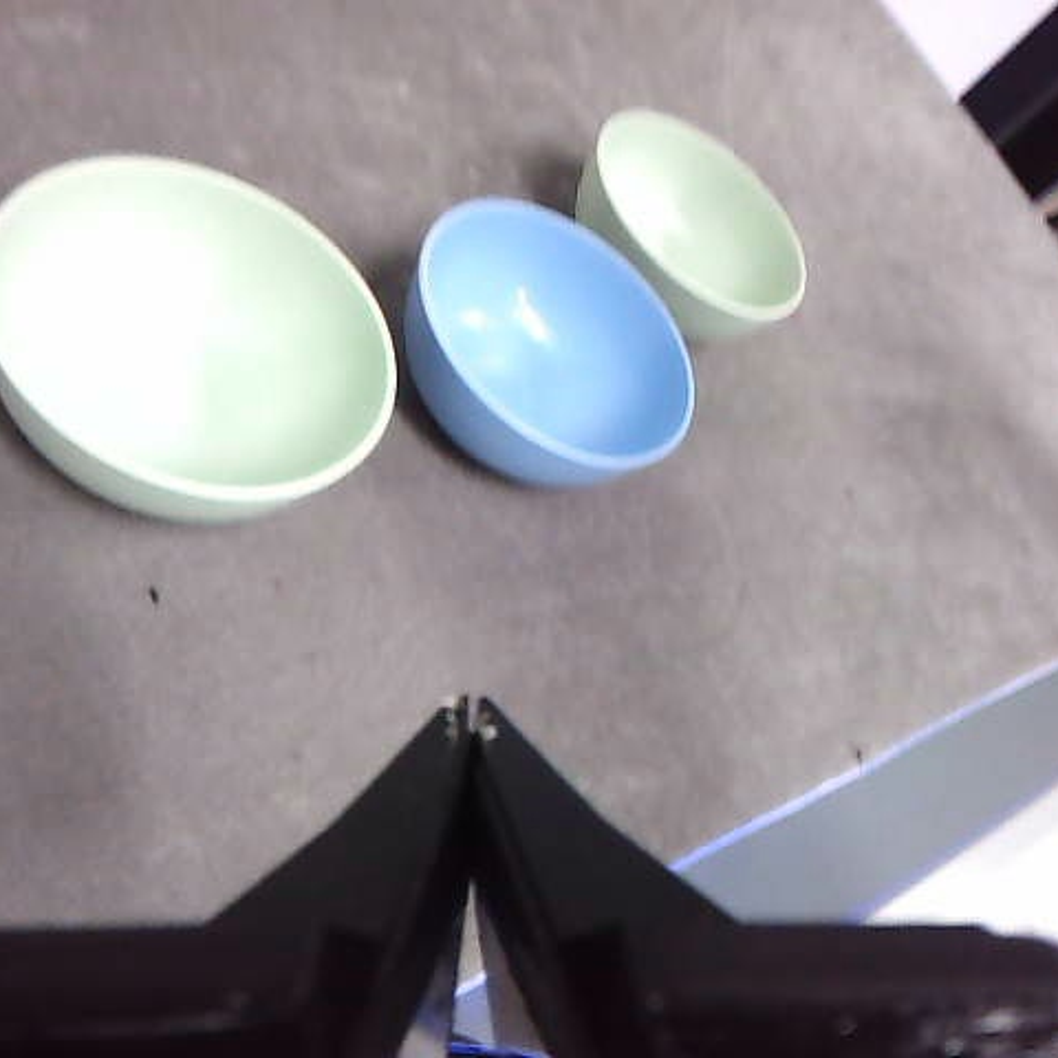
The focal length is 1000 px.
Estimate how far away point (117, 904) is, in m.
0.286
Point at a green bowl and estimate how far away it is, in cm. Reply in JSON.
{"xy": [668, 197], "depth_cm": 58.4}
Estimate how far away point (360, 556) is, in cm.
38.5
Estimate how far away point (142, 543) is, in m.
0.343
